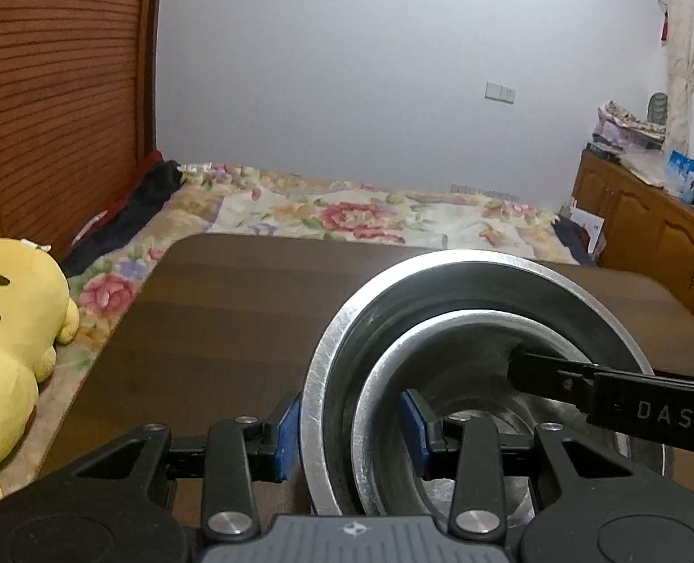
- Tell me the distance between the camera and the large bowl @ (466, 263). In centimetres, please. Leave out the unit. It may not be in the frame, in which case answer "missing".
= 20
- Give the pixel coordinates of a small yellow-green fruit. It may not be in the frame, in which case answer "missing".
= missing
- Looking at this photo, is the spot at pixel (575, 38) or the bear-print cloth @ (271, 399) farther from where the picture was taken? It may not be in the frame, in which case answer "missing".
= missing
- How big is the depth gap between the spot at pixel (403, 27) and the small bowl @ (466, 319) in centimetres? Leave out the unit. It may not be in the frame, in which case answer "missing".
= 158
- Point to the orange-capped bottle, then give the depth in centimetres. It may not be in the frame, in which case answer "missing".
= missing
- At which pixel can you see a wooden cabinet, and how far away, in centimetres? It may not be in the frame, in which case answer "missing".
= (692, 256), 120 centimeters
- How distant is the dark wooden table @ (241, 318) from the spot at pixel (552, 306) in centimetres? Leave out the unit. It may not be in the frame, in which case answer "missing".
= 25
